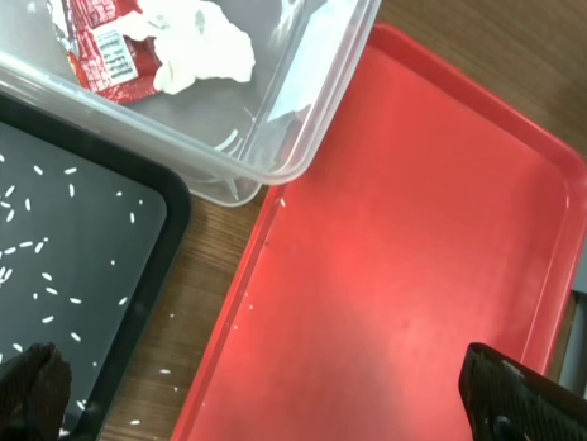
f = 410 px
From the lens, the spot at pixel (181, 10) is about 232 mm away.
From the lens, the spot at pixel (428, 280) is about 344 mm away.
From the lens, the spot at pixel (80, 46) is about 229 mm away.
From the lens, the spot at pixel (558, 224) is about 402 mm away.
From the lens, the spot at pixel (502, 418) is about 82 mm away.
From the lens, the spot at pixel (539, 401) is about 71 mm away.
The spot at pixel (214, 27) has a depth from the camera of 243 mm.
